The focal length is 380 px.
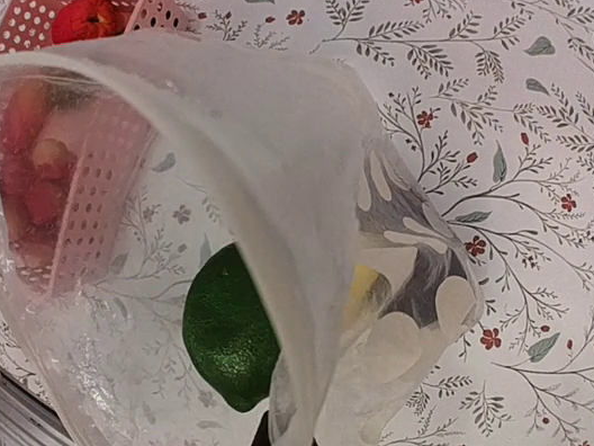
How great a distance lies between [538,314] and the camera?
263 mm

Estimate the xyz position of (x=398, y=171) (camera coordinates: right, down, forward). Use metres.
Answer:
(0.076, -0.038, 0.280)

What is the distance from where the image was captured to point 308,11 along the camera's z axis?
302 millimetres

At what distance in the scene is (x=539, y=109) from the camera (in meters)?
0.26

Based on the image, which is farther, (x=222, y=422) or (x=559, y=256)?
(x=222, y=422)

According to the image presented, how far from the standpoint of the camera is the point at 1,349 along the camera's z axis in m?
0.38

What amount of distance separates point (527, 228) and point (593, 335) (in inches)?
4.59

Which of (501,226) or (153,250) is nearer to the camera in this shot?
(501,226)

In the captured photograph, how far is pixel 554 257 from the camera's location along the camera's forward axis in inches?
10.27

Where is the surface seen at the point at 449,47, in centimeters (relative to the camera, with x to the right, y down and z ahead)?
(12.7, -14.4, 27.9)

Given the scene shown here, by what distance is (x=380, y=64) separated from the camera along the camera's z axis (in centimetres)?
29.0

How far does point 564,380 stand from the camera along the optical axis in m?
0.26

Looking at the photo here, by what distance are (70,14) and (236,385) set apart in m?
0.36

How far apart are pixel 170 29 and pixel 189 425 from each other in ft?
1.20

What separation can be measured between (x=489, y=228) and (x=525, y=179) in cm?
5.0

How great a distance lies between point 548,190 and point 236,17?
0.31 meters

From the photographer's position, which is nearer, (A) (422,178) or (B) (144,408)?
(A) (422,178)

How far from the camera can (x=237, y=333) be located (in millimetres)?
160

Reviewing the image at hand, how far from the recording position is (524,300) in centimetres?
26.6

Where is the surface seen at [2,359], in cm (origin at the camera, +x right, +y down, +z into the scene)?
(-38.6, 18.0, 37.9)

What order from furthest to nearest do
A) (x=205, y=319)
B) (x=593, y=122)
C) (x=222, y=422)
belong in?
(x=222, y=422) > (x=593, y=122) > (x=205, y=319)

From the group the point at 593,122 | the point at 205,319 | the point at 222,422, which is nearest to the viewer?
the point at 205,319

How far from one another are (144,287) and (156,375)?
0.09m
